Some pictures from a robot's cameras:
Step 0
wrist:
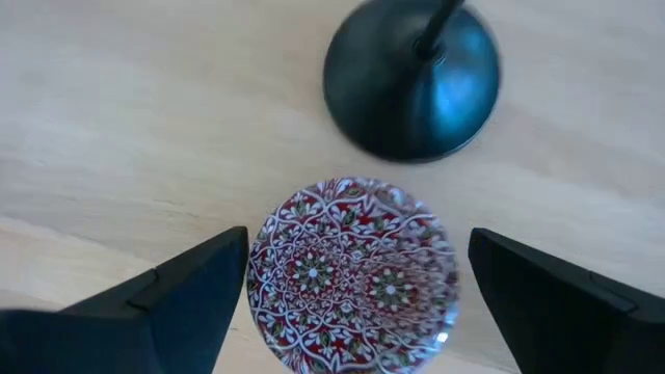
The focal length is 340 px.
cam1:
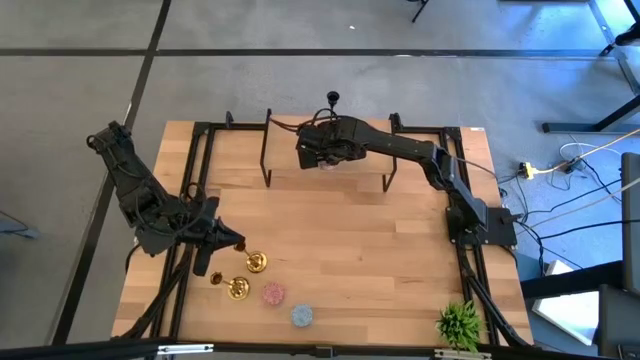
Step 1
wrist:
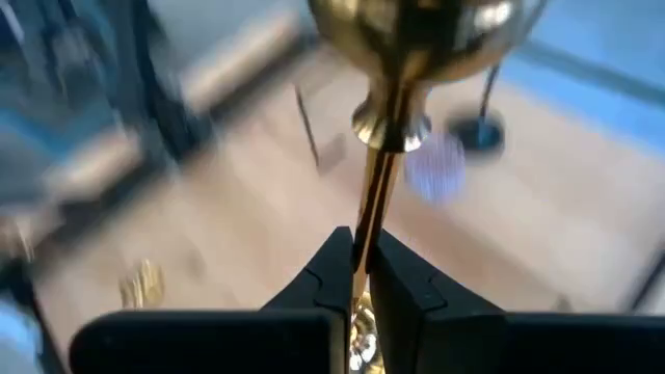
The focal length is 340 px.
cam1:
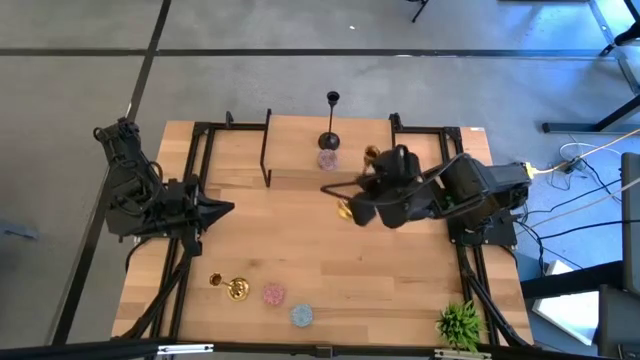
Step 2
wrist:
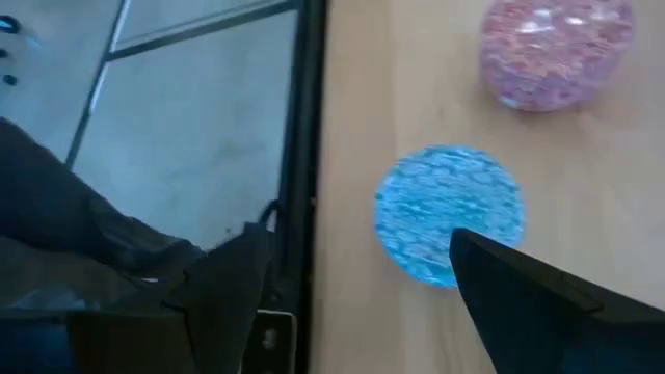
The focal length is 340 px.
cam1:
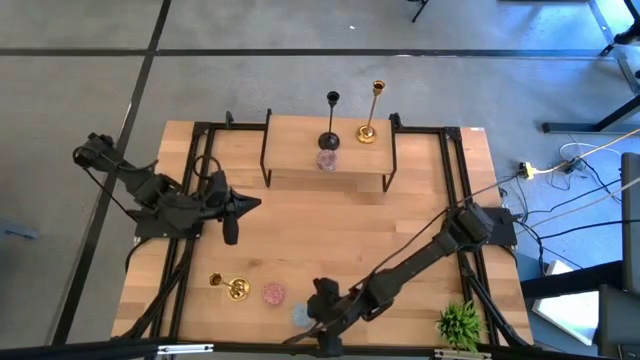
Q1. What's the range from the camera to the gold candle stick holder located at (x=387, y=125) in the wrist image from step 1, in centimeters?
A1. 7.5 centimetres.

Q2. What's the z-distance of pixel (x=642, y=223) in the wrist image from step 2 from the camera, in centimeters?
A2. 15.4 centimetres.

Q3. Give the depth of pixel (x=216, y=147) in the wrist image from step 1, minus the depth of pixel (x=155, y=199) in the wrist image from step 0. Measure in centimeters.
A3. 51.4 centimetres.

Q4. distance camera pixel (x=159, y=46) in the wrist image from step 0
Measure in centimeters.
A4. 14.3 centimetres.

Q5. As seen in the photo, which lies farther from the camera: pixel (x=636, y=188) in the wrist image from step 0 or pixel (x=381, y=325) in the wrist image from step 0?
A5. Pixel (x=636, y=188) in the wrist image from step 0.

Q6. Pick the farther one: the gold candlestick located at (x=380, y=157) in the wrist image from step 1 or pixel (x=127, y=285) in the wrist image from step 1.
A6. Pixel (x=127, y=285) in the wrist image from step 1.

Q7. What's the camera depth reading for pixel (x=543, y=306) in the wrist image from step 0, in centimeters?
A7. 7.5 centimetres.

